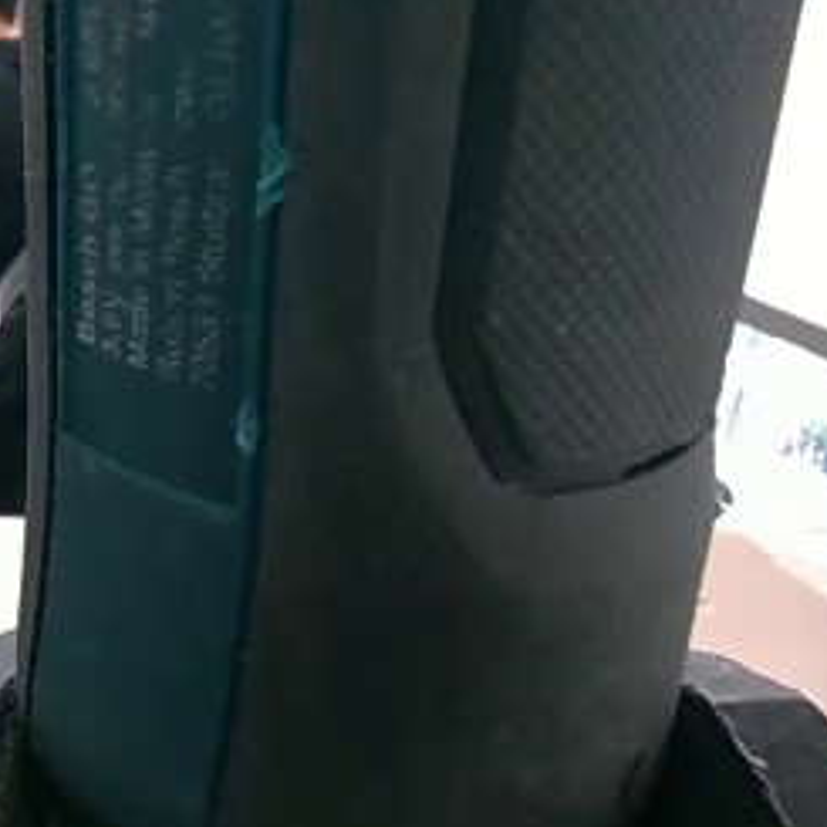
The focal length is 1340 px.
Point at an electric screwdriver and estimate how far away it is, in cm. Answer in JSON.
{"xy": [413, 5], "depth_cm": 5.3}
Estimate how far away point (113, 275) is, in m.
0.061
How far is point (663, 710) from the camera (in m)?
0.073
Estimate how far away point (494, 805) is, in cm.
6.7
